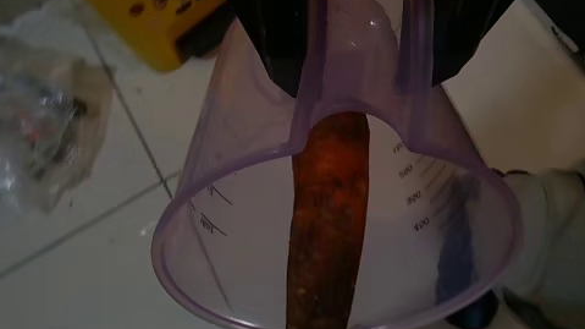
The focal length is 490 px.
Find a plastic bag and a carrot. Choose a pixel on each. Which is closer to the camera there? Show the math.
Plastic bag: at (17, 110), depth: about 57.3 cm
Carrot: at (332, 165), depth: about 10.6 cm
Depths: 10.6 < 57.3
Closer: carrot
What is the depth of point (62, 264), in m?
0.601
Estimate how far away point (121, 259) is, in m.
0.605
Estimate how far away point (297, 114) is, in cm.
8.7
